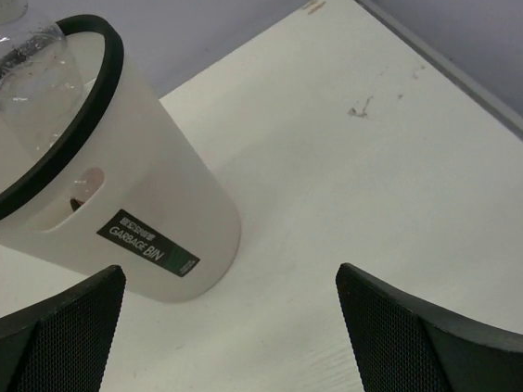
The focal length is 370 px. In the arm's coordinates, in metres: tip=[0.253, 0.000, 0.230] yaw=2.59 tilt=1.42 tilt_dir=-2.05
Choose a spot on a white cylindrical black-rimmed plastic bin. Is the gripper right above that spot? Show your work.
White cylindrical black-rimmed plastic bin: at (161, 220)
Where the gripper would land: (342, 357)
Offset right in the picture: about -0.101 m
Offset up in the picture: about 0.092 m
Picture right, in the arm's axes = (cos(yaw), sin(yaw)) = (cos(2.59), sin(2.59)) = (-0.852, 0.524)
Picture up, in the arm's axes = (-sin(yaw), cos(yaw)) = (-0.524, -0.852)
Move = offset right * picture right + offset up * picture up = -0.101 * (-0.852, 0.524) + 0.092 * (-0.524, -0.852) = (0.038, -0.131) m
New position = tip + move = (0.253, 0.000) + (0.038, -0.131) = (0.291, -0.131) m
Length of the move = sqrt(0.038^2 + (-0.131)^2) = 0.136 m
Lined up (within 0.02 m)? 0.136 >= 0.02, so no
